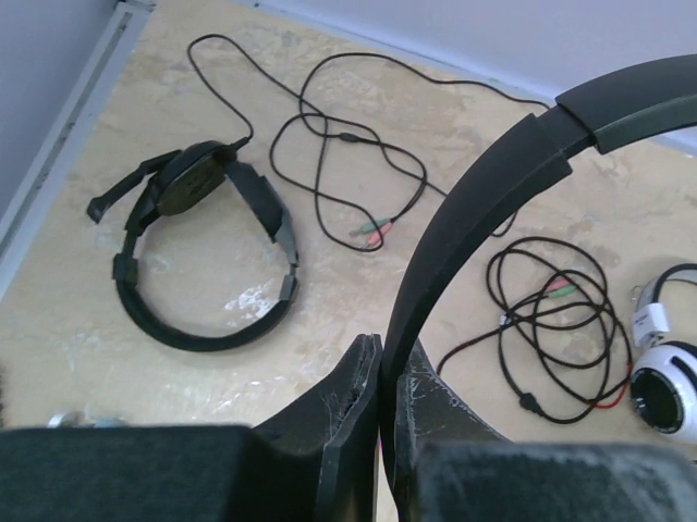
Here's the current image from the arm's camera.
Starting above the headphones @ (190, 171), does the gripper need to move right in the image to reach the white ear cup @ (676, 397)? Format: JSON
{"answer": "yes"}
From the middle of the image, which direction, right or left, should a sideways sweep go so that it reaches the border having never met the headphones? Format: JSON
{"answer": "right"}
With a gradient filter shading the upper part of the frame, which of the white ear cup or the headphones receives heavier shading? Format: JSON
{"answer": "the headphones"}
